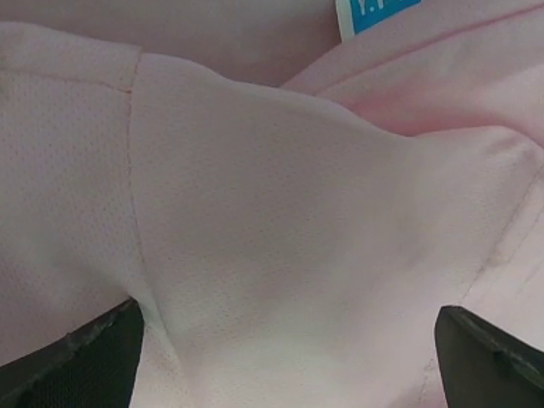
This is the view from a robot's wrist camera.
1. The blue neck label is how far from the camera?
About 13.3 centimeters.
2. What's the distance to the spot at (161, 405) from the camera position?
I'd estimate 15.5 centimeters.
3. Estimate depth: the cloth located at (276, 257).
The depth is 14.8 centimeters.
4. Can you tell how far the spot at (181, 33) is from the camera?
That's 13.2 centimeters.
